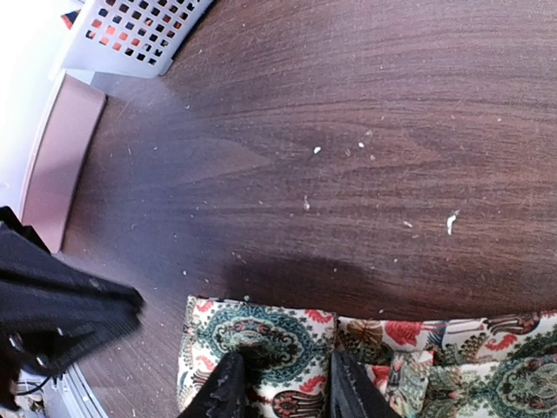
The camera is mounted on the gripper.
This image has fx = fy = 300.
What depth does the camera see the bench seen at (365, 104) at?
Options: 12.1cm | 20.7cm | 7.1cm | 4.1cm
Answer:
12.1cm
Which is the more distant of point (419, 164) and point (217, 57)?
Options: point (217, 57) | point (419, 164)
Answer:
point (217, 57)
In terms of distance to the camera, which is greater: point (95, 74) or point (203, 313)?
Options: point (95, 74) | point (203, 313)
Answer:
point (95, 74)
